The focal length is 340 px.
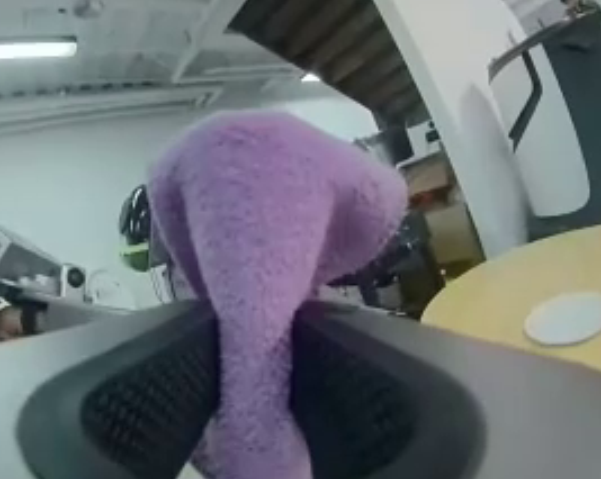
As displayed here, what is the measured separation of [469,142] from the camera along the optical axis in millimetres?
1463

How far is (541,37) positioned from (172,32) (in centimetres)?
266.8

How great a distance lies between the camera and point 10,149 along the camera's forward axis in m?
2.39

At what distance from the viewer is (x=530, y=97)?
4.347 ft

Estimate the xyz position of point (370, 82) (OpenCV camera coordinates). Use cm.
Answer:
(70.7, -146.3, 301.4)

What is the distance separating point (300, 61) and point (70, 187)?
2.47 metres

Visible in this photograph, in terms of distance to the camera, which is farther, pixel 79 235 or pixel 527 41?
pixel 79 235

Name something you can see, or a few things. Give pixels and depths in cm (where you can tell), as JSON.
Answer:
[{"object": "plate", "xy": [570, 318]}, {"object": "cloth", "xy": [262, 264], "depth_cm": 10.3}]

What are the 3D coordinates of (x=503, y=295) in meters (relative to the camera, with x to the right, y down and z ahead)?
(0.425, 0.136, 0.710)

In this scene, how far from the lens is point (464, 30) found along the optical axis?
182.9 cm

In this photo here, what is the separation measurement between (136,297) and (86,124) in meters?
1.75

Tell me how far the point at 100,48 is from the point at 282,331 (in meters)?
3.05

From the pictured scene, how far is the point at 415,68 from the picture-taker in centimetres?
143.4

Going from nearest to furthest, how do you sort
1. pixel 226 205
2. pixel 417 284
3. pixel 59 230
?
pixel 226 205, pixel 417 284, pixel 59 230

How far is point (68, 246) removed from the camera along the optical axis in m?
2.67

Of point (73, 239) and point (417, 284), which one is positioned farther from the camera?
point (73, 239)

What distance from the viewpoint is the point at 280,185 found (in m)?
0.10

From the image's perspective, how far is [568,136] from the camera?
126.2cm
